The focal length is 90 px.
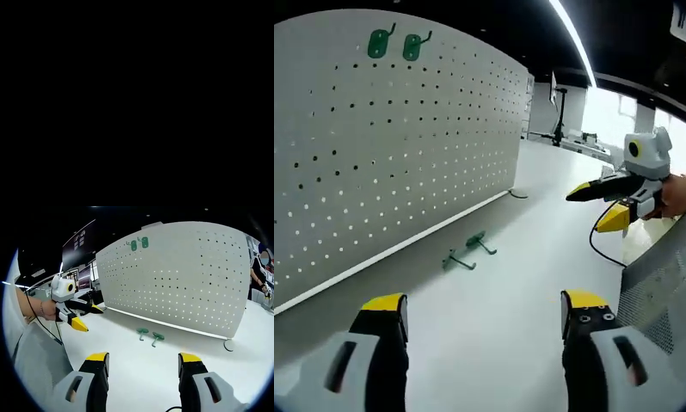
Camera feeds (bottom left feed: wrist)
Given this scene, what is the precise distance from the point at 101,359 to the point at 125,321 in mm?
331

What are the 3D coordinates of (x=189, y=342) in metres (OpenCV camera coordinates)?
(0.153, 0.098, 0.251)

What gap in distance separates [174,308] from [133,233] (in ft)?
1.07

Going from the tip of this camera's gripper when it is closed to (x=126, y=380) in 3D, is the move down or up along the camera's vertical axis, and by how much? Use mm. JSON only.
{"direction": "down", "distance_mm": 108}

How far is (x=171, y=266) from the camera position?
24.5cm

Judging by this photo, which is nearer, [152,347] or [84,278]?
[152,347]

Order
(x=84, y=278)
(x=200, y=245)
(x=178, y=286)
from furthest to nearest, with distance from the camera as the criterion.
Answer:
(x=84, y=278) → (x=178, y=286) → (x=200, y=245)

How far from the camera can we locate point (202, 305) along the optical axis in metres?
0.24

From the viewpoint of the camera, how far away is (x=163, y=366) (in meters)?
0.19

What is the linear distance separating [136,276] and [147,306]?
0.13 metres

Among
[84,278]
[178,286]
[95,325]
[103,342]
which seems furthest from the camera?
[84,278]

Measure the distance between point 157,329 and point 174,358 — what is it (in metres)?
0.14

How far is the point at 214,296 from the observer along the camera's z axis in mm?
200

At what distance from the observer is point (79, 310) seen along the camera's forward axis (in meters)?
0.26

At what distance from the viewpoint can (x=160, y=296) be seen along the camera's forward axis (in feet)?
1.03

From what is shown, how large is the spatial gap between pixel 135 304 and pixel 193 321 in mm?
256

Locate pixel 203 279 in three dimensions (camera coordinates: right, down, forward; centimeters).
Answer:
(17.3, -9.1, 20.4)

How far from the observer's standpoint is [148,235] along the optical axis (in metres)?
0.23

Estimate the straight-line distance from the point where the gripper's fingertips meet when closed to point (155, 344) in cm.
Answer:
15.2

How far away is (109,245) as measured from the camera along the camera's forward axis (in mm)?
342

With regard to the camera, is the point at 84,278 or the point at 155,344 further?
the point at 84,278

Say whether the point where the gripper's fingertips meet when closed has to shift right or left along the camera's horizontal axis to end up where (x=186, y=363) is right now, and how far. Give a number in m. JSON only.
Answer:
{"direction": "right", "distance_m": 0.031}

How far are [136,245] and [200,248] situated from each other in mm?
223

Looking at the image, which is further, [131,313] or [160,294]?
[131,313]

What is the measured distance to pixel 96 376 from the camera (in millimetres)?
53

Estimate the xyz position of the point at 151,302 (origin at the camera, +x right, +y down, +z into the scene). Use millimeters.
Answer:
(37, -34, 350)

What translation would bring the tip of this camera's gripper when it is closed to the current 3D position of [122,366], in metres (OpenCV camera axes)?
(-0.063, 0.089, 0.079)
